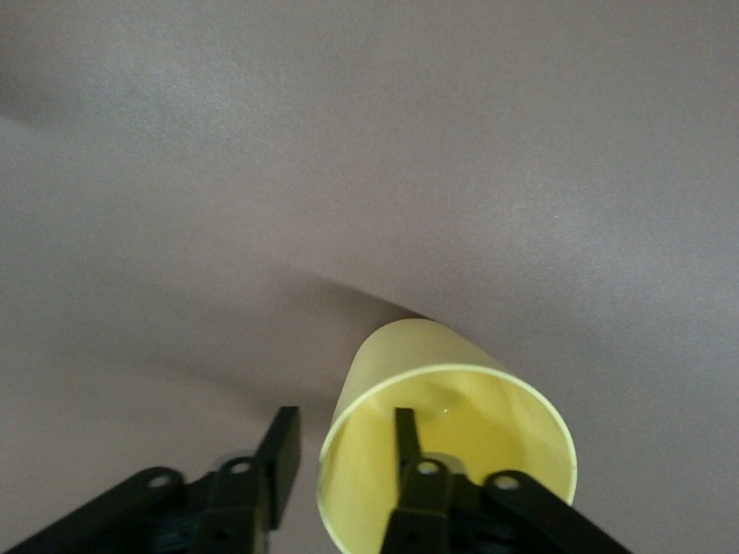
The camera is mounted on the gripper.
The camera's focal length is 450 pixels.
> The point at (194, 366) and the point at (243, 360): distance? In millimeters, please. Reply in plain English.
The distance from the point at (194, 366) to the point at (243, 360) is 22 mm.
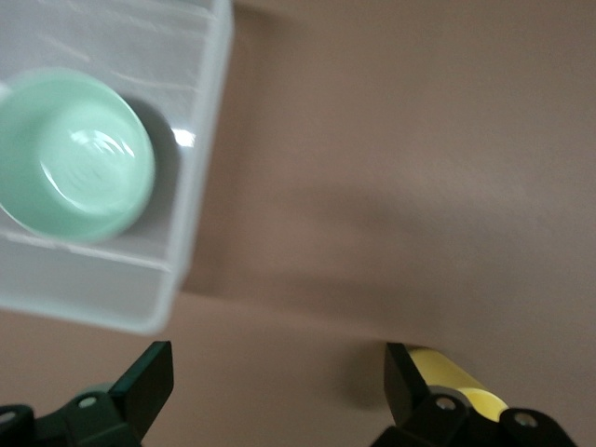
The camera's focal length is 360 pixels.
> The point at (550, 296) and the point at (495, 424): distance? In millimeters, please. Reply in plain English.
The distance from the point at (550, 296) to the point at (495, 424) is 320 mm.
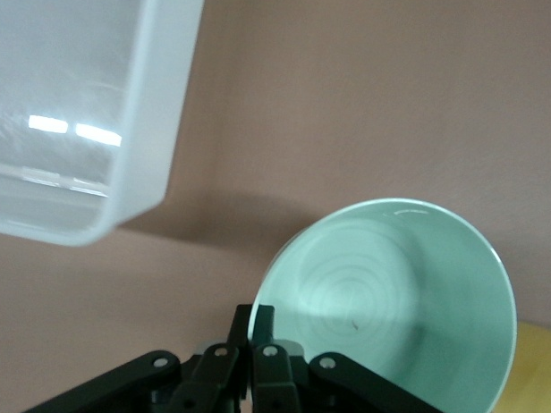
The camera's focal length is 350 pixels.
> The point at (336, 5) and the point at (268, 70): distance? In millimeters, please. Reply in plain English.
The distance from the point at (336, 5) to the point at (268, 70) is 60 mm.
